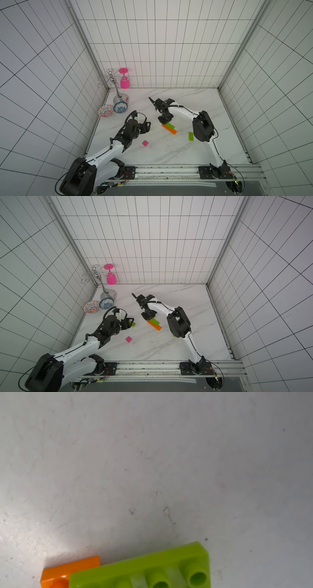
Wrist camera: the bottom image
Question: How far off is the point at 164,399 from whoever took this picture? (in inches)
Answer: About 3.9 in.

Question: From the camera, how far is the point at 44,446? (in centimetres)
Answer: About 8.8 cm.

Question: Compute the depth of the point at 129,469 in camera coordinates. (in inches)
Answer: About 4.0 in.

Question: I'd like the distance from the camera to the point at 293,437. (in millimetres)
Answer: About 122 mm.

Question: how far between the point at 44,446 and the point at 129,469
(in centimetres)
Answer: About 3.8 cm.

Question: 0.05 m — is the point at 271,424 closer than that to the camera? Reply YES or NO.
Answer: NO.

